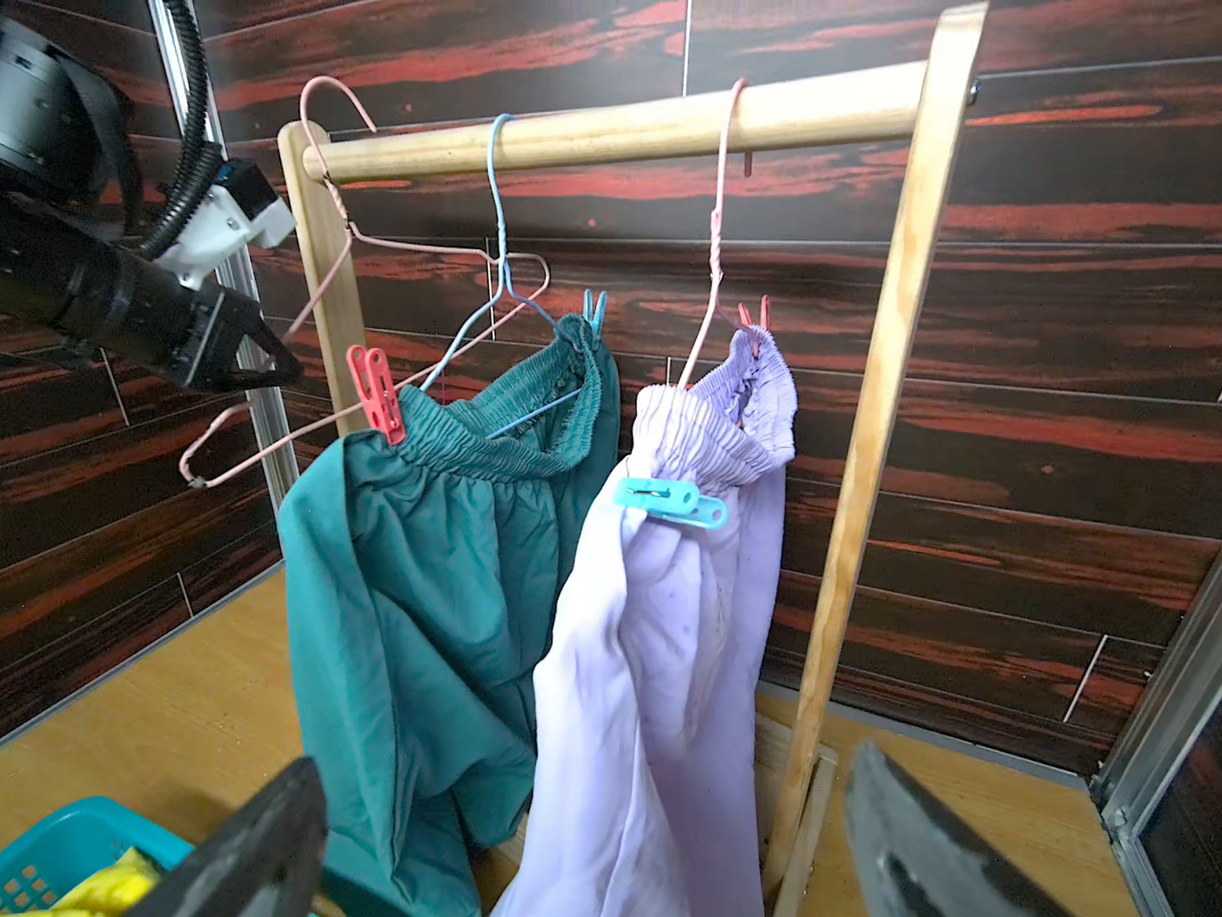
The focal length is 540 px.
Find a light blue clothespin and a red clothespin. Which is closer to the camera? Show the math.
Light blue clothespin: pixel (678, 503), depth ~ 21.9 cm
Red clothespin: pixel (369, 364), depth ~ 29.9 cm
Compare the depths: 21.9 < 29.9
Answer: light blue clothespin
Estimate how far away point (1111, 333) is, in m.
0.427
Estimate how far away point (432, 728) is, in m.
0.377
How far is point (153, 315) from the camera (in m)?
0.326
